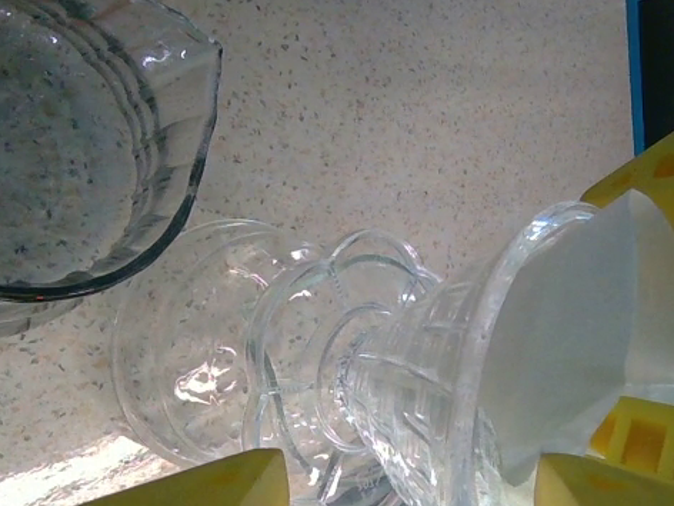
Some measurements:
Q: fingertip offset to the coffee filter at pixel (x=596, y=335) in gripper frame? Report lengths in centimetres.
right 3.8 cm, up 1.0 cm and forward 2.9 cm
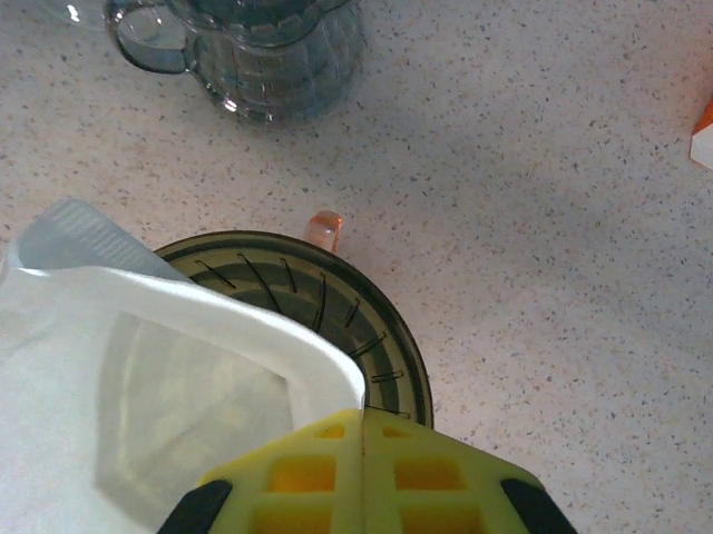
Q: fingertip offset to the dripper at pixel (x=368, y=323) in gripper frame? Report lengths in centimetres.
right 0.1 cm, up 0.2 cm and forward 3.9 cm
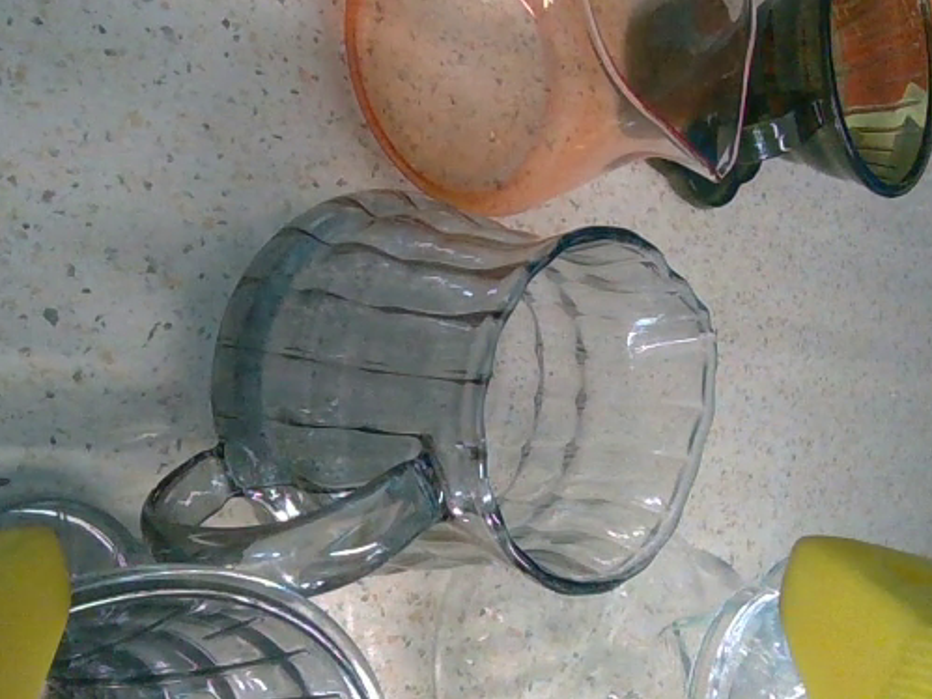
Q: fingertip offset to the orange dripper at pixel (x=495, y=64) in gripper frame? Report lengths in centimetres.
right 2.6 cm, up 3.1 cm and forward 20.6 cm
